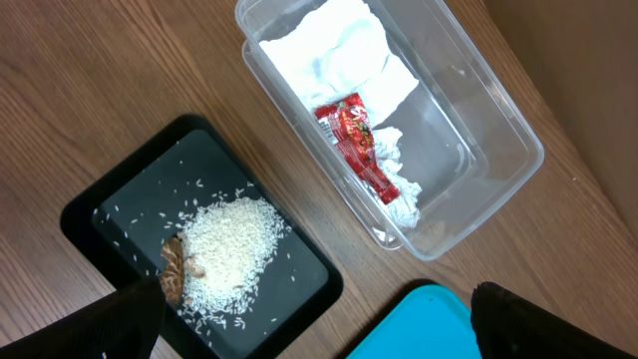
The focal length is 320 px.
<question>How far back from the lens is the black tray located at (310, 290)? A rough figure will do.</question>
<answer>About 40 centimeters.</answer>
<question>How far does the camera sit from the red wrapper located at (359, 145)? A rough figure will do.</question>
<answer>I'd estimate 37 centimeters.</answer>
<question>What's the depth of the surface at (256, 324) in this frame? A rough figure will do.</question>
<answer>39 centimeters from the camera.</answer>
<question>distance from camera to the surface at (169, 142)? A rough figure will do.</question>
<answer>About 38 centimeters.</answer>
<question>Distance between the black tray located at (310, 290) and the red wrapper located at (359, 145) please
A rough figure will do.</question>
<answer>approx 19 centimeters</answer>
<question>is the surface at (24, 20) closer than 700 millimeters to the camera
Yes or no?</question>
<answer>yes</answer>
